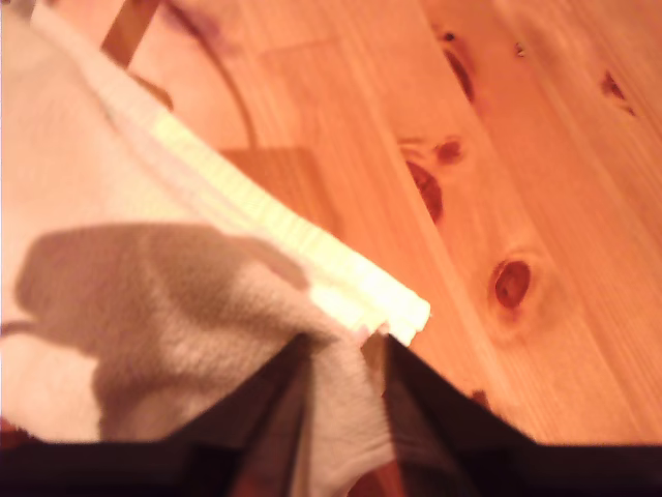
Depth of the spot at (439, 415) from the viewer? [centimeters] Maybe 8.7 centimeters.
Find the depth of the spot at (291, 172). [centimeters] 20.7 centimeters.
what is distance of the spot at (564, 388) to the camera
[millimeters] Its depth is about 200 millimeters.
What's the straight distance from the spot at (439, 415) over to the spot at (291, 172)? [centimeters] That's roughly 14.2 centimeters.
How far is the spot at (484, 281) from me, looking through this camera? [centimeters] It's 21.0 centimeters away.
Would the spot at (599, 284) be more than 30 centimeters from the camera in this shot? No
